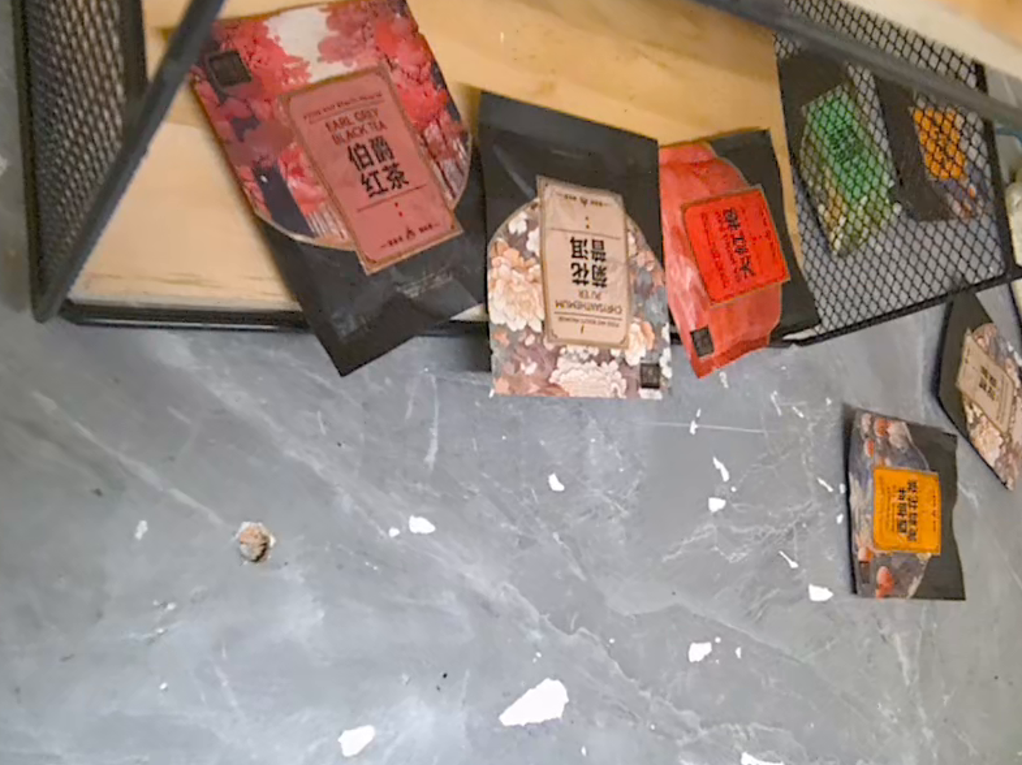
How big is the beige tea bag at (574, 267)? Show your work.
Physical size ≈ 8.9 cm
Edges: (566, 114), (582, 396)
Size in pixels = sqrt((582 - 566)^2 + (396 - 114)^2) = 282 px
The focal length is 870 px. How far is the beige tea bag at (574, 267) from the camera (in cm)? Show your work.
Depth = focal length * physical size / size in pixels = 870 * 8.9 / 282 = 27.5 cm
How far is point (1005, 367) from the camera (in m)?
0.500
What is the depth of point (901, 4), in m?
0.135
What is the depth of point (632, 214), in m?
0.302
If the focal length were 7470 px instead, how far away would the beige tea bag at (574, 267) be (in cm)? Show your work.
Depth = focal length * physical size / size in pixels = 7470 * 8.9 / 282 = 235.8 cm
